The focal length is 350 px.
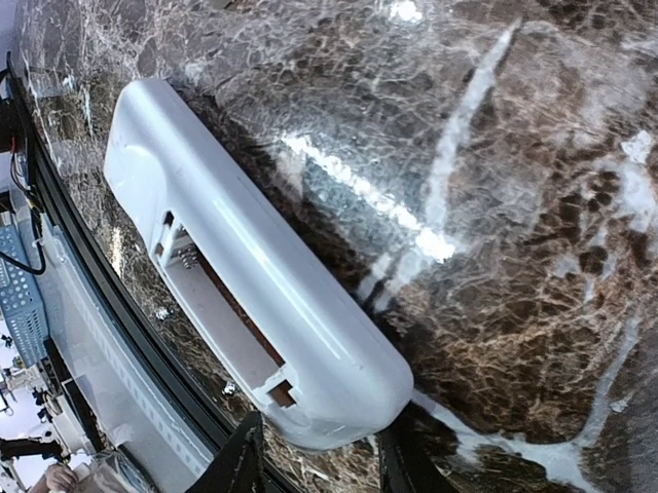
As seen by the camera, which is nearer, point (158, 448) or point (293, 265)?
point (293, 265)

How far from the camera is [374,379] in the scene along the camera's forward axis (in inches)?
2.78

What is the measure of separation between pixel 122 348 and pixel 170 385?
56 mm

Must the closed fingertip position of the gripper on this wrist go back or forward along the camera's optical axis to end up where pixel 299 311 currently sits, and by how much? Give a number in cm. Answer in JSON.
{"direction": "back", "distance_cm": 1.8}

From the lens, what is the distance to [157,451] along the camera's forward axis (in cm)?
27.0

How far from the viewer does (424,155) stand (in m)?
0.067

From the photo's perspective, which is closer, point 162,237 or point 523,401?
point 523,401

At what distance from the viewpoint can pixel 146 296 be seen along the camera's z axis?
16.7 cm

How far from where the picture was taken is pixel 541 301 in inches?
2.39

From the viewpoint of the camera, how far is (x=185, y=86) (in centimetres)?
10.4

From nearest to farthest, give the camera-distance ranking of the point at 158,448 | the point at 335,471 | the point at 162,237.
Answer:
the point at 162,237, the point at 335,471, the point at 158,448

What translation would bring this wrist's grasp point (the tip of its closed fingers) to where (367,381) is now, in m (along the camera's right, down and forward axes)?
(0.010, -0.023, -0.023)

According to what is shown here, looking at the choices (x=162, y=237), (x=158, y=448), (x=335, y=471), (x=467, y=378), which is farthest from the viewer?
(x=158, y=448)

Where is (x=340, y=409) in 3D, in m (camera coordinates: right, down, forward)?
(0.005, 0.037, 0.074)

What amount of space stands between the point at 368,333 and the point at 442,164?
0.039 meters

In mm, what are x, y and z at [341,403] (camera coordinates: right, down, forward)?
(5, 35, 73)

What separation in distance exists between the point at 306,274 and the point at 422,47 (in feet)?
0.179

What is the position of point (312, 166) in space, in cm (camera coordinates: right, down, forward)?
(-0.2, -2.0, 8.4)

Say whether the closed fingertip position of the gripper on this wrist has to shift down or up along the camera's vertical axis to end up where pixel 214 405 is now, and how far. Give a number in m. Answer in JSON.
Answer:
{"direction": "down", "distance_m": 0.027}

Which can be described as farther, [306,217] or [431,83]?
[306,217]

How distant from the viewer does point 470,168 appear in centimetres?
6.3

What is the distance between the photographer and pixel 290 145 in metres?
0.086

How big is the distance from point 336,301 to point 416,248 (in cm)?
2.1

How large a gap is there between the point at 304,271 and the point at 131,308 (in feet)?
0.525

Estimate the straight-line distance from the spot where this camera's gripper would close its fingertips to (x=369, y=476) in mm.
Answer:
37

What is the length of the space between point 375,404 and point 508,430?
37 mm

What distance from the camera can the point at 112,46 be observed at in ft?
0.422
